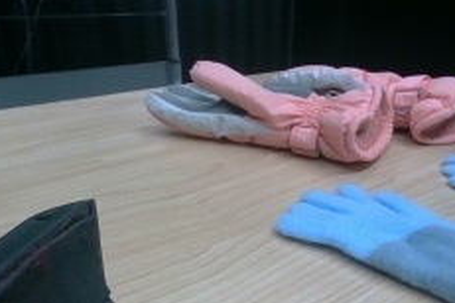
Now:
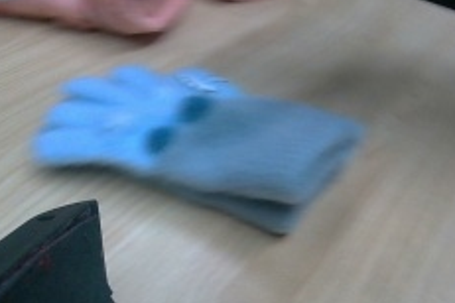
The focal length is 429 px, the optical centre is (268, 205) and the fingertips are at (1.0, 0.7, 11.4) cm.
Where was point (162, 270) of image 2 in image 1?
out of view
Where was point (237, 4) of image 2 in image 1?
[431, 147]
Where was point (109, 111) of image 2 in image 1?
[340, 208]
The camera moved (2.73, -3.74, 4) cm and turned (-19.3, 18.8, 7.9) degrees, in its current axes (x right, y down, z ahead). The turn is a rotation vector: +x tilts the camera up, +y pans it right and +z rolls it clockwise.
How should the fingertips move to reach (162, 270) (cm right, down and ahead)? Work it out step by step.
Match in image 1: out of view, so can't triangulate
Estimated depth ≈ 15.6 cm
Right of the camera = (x − centre x) × depth / focal length = (162 − 268) × 15.6 / 429 = -3.9 cm
Down from the camera = (y − centre y) × depth / focal length = (270 − 205) × 15.6 / 429 = 2.4 cm
From the fingertips = (right, down, depth) − fingertips = (-3.9, 2.4, 15.6) − (1.0, 0.7, 11.4) = (-4.9, 1.7, 4.2) cm
Between the fingers? no
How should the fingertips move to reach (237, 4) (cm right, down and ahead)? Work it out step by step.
Match in image 1: (431, 147)
Lens distortion: small
Corrected for the turn = (431, 147) rotated by (19.3, -18.8, -7.9) degrees = (272, -19)
Shift in x = 272 − 237 = 35 px
Pixels from centre = 272 − 268 = 4 px
Depth = (focal length × move right − pixels from centre × move ahead) / shift = (429 × 2.73 − 4 × 4) / 35 = (1171.17 − 16) / 35 = 1155.17 / 35 = 33.0 cm
Right of the camera = (x − centre x) × depth / focal length = (237 − 268) × 33.0 / 429 = -2.4 cm
Down from the camera = (y − centre y) × depth / focal length = (4 − 205) × 33.0 / 429 = -15.5 cm
From the fingertips = (right, down, depth) − fingertips = (-2.4, -15.5, 33.0) − (1.0, 0.7, 11.4) = (-3.4, -16.2, 21.6) cm
Between the fingers? no
